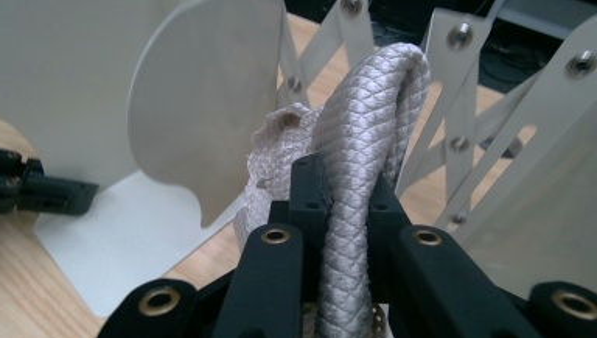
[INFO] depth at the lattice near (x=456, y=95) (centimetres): 16
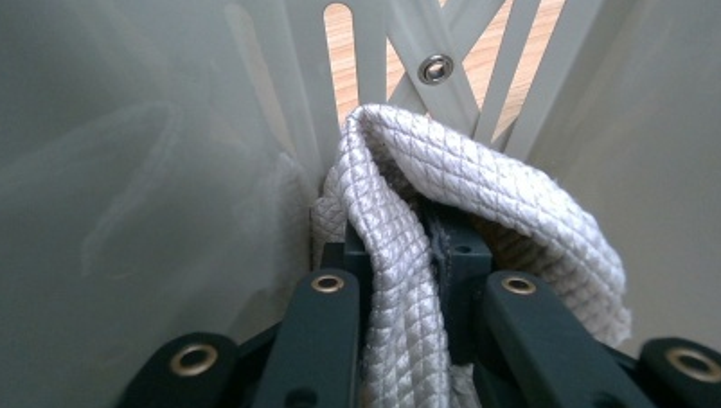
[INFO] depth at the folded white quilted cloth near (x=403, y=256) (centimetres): 8
